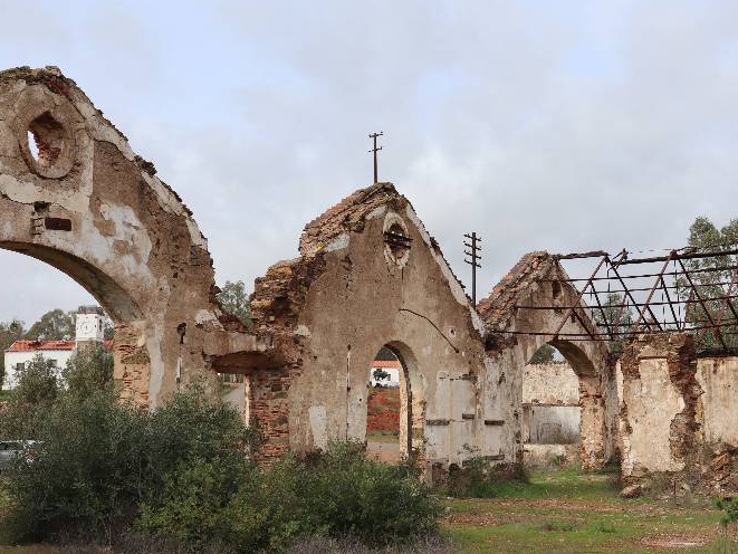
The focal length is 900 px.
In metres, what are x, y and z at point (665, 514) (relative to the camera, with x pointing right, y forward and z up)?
(5.30, 15.93, -4.23)

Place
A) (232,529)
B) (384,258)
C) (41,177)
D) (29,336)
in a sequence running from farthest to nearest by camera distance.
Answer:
(29,336) → (384,258) → (41,177) → (232,529)

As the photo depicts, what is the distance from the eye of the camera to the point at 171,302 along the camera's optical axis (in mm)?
13086

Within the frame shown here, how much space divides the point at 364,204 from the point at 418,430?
4812mm

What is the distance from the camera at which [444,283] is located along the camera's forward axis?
19701 millimetres

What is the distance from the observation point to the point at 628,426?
20.0m

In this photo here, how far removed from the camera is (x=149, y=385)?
491 inches

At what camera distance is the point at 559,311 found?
24260 mm

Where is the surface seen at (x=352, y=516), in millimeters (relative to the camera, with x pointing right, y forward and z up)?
(-198, 10808, -2862)

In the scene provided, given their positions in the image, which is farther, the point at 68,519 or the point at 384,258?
the point at 384,258

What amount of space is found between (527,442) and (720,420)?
13.4 meters

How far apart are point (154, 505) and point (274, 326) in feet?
16.8

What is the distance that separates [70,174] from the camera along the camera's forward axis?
1209 cm

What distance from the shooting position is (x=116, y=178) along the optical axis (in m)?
12.7

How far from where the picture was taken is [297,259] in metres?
15.6

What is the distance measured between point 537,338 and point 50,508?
1526 cm

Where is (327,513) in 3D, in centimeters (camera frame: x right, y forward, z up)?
(-48, 1066, -278)

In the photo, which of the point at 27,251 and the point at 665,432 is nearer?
the point at 27,251

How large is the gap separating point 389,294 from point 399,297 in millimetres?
389

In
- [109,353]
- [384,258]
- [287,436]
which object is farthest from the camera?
[109,353]

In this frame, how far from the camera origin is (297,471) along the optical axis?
1140 cm

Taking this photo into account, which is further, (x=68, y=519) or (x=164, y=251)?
(x=164, y=251)

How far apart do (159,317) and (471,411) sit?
9.19 metres
